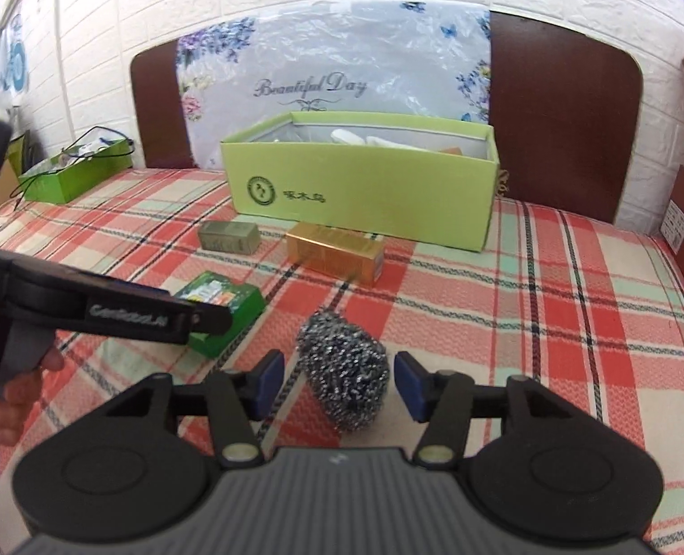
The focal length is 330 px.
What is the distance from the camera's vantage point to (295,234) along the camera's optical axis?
0.28 meters

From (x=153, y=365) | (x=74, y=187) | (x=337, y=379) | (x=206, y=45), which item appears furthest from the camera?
(x=74, y=187)

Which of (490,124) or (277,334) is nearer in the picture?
(277,334)

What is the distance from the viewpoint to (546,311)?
232 mm

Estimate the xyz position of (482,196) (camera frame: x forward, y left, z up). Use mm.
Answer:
(257, -118, 68)

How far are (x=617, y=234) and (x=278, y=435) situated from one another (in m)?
0.43

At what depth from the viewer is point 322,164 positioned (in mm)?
295

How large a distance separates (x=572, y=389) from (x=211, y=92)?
59.2cm

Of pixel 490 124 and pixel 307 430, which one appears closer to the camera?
pixel 307 430

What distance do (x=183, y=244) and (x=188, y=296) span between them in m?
0.12

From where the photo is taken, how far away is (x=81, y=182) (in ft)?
1.70

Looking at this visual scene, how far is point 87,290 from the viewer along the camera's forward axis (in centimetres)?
9.4

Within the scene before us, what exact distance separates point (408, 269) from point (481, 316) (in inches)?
2.94

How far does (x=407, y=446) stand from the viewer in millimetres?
161

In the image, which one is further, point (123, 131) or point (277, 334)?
point (123, 131)

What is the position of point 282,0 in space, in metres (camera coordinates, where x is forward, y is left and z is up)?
(0.352, 0.084, 0.401)

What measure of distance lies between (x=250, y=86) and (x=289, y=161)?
0.754 ft

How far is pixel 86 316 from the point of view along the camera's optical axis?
95 mm

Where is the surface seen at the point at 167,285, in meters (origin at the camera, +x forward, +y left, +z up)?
(0.280, 0.161, -0.007)

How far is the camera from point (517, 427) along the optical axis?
6.2 centimetres

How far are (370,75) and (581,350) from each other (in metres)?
0.38

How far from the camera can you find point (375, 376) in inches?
5.30

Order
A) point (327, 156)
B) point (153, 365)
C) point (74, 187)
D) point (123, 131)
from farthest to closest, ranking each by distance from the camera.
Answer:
point (123, 131) → point (74, 187) → point (327, 156) → point (153, 365)
